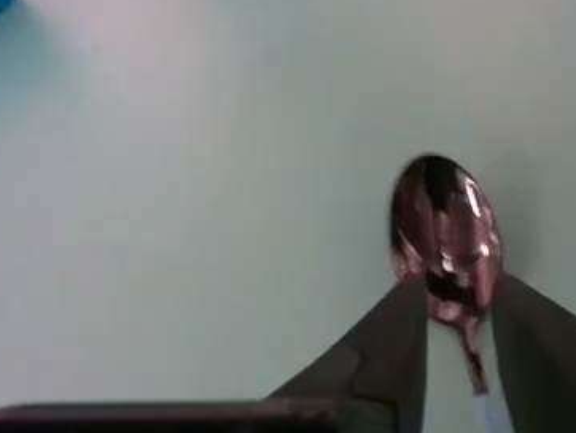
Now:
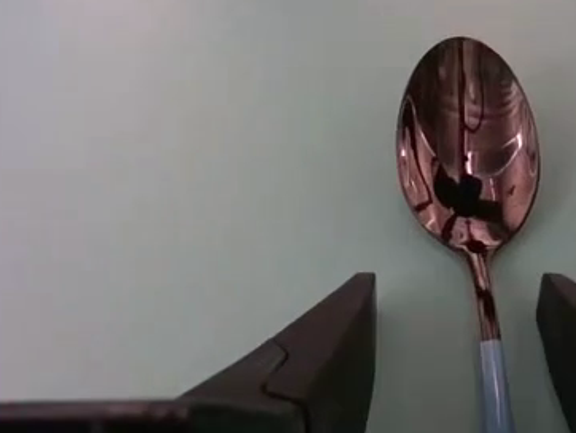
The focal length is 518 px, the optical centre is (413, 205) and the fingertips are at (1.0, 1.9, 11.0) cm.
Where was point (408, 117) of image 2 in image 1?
[395, 230]
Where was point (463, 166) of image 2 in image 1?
[441, 264]
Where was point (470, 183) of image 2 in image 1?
[449, 277]
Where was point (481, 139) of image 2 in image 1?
[454, 241]
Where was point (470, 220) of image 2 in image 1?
[449, 304]
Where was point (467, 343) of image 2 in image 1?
[464, 398]
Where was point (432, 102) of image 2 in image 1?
[413, 216]
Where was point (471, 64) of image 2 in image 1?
[442, 180]
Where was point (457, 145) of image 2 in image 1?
[435, 248]
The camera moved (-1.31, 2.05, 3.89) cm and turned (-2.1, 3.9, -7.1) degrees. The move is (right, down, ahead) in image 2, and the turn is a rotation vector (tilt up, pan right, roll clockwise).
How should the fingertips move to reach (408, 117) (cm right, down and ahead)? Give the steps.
In image 1: (395, 230)
Lens distortion: small
Without the rotation = (395, 230) rotated by (2.1, -3.9, 7.1) degrees = (358, 206)
Shift in y = 206 - 117 = 89 px
Pixels from centre = 206 - 205 = 1 px
Depth = (focal length · move down - pixels from centre · move ahead) / shift = (518 · 2.05 - 1 · 3.89) / 89 = (1061.9 - 3.89) / 89 = 1058.01 / 89 = 11.9 cm
Right of the camera = (x - centre x) · depth / focal length = (408 - 413) · 11.9 / 518 = -0.1 cm
Down from the camera = (y - centre y) · depth / focal length = (117 - 205) · 11.9 / 518 = -2.0 cm
From the fingertips = (right, down, depth) - fingertips = (-0.1, -2.0, 11.9) - (1.0, 1.9, 11.0) = (-1.1, -3.9, 0.9) cm
Between the fingers? no
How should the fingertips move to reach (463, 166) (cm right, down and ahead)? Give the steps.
In image 1: (441, 264)
Lens distortion: small
Without the rotation = (441, 264) rotated by (2.1, -3.9, 7.1) degrees = (399, 246)
Shift in y = 246 - 166 = 80 px
Pixels from centre = 246 - 205 = 41 px
Depth = (focal length · move down - pixels from centre · move ahead) / shift = (518 · 2.05 - 41 · 3.89) / 80 = (1061.9 - 159.49) / 80 = 902.41 / 80 = 11.3 cm
Right of the camera = (x - centre x) · depth / focal length = (463 - 413) · 11.3 / 518 = 1.1 cm
Down from the camera = (y - centre y) · depth / focal length = (166 - 205) · 11.3 / 518 = -0.9 cm
From the fingertips = (right, down, depth) - fingertips = (1.1, -0.9, 11.3) - (1.0, 1.9, 11.0) = (0.1, -2.8, 0.3) cm
Between the fingers? no
